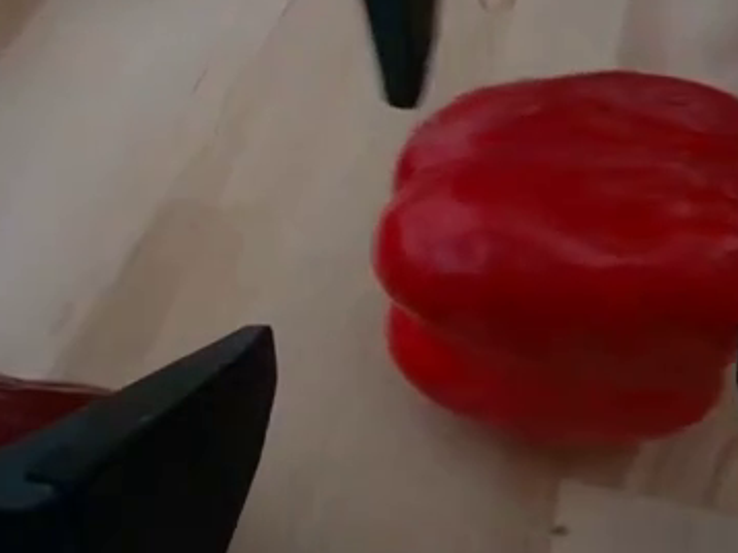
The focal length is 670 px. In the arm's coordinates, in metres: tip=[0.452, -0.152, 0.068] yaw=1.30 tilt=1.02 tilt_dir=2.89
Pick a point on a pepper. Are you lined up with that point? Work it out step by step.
Pepper: at (576, 261)
Where the gripper would land if it went straight down: (511, 490)
Offset right in the picture ≈ 0.011 m
Offset up in the picture ≈ 0.017 m
Picture right, in the arm's axes = (cos(yaw), sin(yaw)) = (cos(1.30), sin(1.30)) = (0.267, 0.964)
Picture up, in the arm's axes = (-sin(yaw), cos(yaw)) = (-0.964, 0.267)
Move = offset right × picture right + offset up × picture up = 0.011 × (0.267, 0.964) + 0.017 × (-0.964, 0.267) = (-0.013, 0.015) m
Goal = tip + move = (0.452, -0.152) + (-0.013, 0.015) = (0.439, -0.137) m
Distance to move = √((-0.013)² + 0.015²) = 0.01985 m
Lined up (within 0.02 m)? 0.01985 < 0.02, so yes
